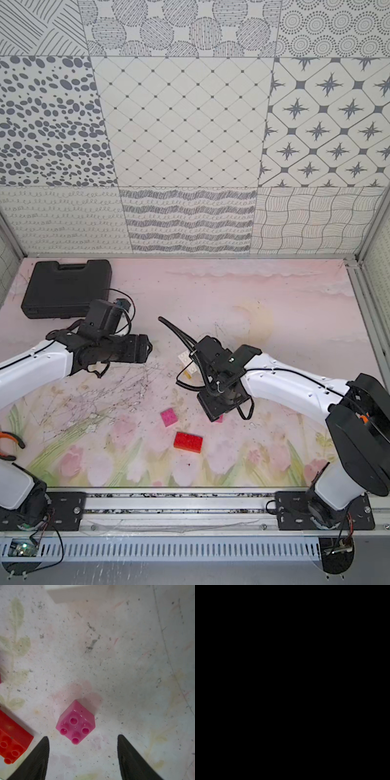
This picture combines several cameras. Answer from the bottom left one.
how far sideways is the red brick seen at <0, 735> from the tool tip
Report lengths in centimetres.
Left 9.4 centimetres
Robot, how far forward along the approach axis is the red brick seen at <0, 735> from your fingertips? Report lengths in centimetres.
About 2.3 centimetres
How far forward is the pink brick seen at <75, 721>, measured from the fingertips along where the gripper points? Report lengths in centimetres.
About 2.2 centimetres
